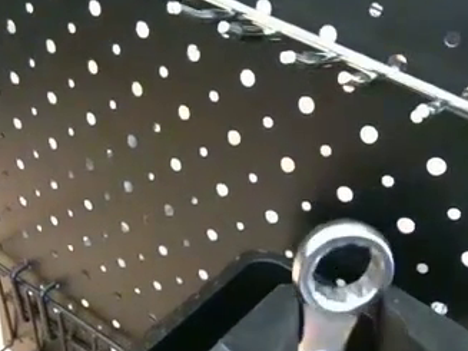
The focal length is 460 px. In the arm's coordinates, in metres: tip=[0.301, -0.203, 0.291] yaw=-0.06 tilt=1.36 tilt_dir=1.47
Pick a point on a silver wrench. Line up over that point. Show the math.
Silver wrench: at (338, 272)
Where the gripper would land: (340, 299)
Offset right in the image ≈ 0.000 m
Offset up in the image ≈ 0.007 m
Image right, in the arm's axes = (cos(yaw), sin(yaw)) = (cos(-0.06), sin(-0.06)) = (0.998, -0.060)
Image up, in the arm's axes = (-sin(yaw), cos(yaw)) = (0.060, 0.998)
Move = offset right × image right + offset up × image up = 0.000 × (0.998, -0.060) + 0.007 × (0.060, 0.998) = (0.000, 0.007) m
Goal = tip + move = (0.301, -0.203) + (0.000, 0.007) = (0.301, -0.196) m
Distance to move = √(0.000² + 0.007²) = 0.007 m
Lined up before the move (within 0.02 m)? 0.007 < 0.02, so yes
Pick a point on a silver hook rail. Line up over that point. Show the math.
Silver hook rail: at (321, 49)
Where the gripper would land: (340, 299)
Offset right in the image ≈ -0.010 m
Offset up in the image ≈ 0.082 m
Image right, in the arm's axes = (cos(yaw), sin(yaw)) = (cos(-0.06), sin(-0.06)) = (0.998, -0.060)
Image up, in the arm's axes = (-sin(yaw), cos(yaw)) = (0.060, 0.998)
Move = offset right × image right + offset up × image up = -0.010 × (0.998, -0.060) + 0.082 × (0.060, 0.998) = (-0.005, 0.082) m
Goal = tip + move = (0.301, -0.203) + (-0.005, 0.082) = (0.296, -0.121) m
Distance to move = √((-0.005)² + 0.082²) = 0.082 m
Lined up before the move (within 0.02 m)? 0.082 ≥ 0.02, so no
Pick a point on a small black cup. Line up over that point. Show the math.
Small black cup: at (209, 321)
Where the gripper would land: (340, 299)
Offset right in the image ≈ -0.031 m
Offset up in the image ≈ 0.036 m (measured parallel to the ground, though from here the point appears below the landing spot)
Image right, in the arm's axes = (cos(yaw), sin(yaw)) = (cos(-0.06), sin(-0.06)) = (0.998, -0.060)
Image up, in the arm's axes = (-sin(yaw), cos(yaw)) = (0.060, 0.998)
Move = offset right × image right + offset up × image up = -0.031 × (0.998, -0.060) + 0.036 × (0.060, 0.998) = (-0.029, 0.038) m
Goal = tip + move = (0.301, -0.203) + (-0.029, 0.038) = (0.272, -0.165) m
Distance to move = √((-0.029)² + 0.038²) = 0.048 m
Lined up before the move (within 0.02 m)? 0.048 ≥ 0.02, so no
